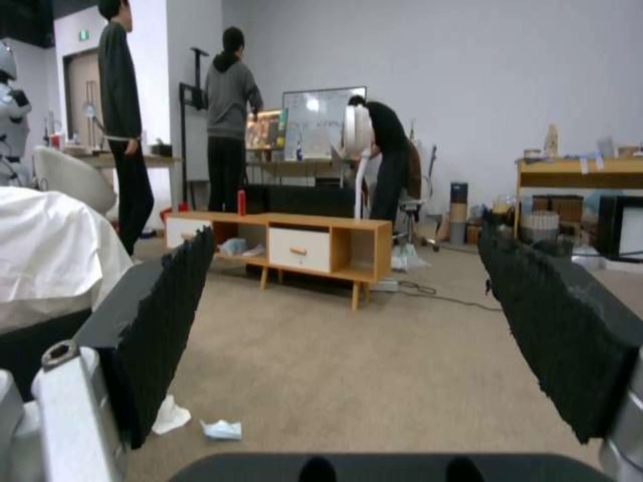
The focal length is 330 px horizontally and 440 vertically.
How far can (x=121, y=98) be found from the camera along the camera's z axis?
2.32 m

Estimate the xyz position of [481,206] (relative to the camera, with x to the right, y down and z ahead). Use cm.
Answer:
(195.3, -31.2, 397.4)

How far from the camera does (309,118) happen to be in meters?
4.96

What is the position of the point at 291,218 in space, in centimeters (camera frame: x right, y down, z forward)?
(-19.6, -10.5, 208.4)

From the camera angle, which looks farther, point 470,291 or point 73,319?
point 470,291

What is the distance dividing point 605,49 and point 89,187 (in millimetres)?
4991

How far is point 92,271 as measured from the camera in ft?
2.50

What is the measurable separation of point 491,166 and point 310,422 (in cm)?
370.5

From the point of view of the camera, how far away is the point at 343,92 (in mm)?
4672

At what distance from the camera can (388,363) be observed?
135.4 centimetres

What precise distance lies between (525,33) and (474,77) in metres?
0.59

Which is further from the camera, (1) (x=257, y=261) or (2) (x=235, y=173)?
(2) (x=235, y=173)

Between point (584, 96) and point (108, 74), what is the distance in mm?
4465

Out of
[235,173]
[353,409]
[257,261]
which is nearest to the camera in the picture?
[353,409]

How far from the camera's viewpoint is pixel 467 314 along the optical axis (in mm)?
1872

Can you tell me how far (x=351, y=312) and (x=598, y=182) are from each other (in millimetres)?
2997

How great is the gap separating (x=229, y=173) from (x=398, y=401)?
229.5cm

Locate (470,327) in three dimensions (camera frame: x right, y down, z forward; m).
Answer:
(0.775, 0.343, 1.696)

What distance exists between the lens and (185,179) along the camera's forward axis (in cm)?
396.6

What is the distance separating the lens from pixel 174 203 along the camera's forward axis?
3737mm

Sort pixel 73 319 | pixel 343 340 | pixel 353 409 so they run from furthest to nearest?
pixel 343 340 → pixel 353 409 → pixel 73 319

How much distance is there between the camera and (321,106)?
15.938 feet

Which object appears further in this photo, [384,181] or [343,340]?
[384,181]
